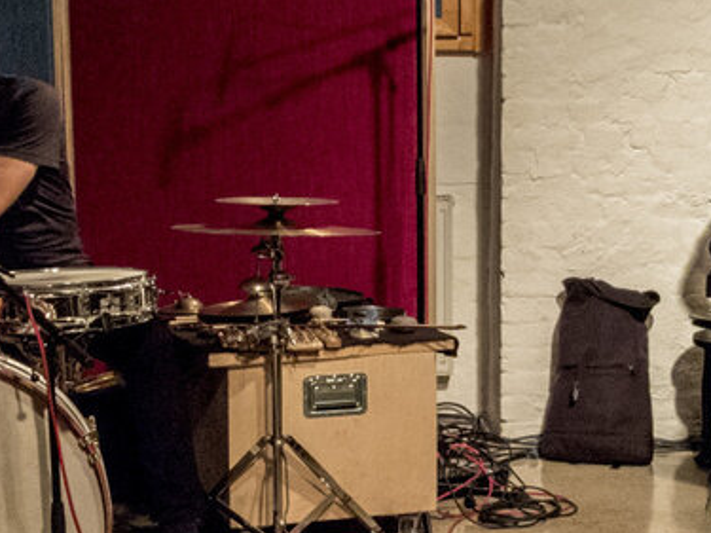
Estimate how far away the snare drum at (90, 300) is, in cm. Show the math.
Endpoints: (5, 284), (155, 279)
True size ≈ 30.5 cm
Apparent size = √((155 - 5)² + (284 - 279)²) = 150 px
Focal length ≈ 1360 px
Distance = focal length · true size / apparent size = 1360 · 30.5 / 150 = 276.5 cm
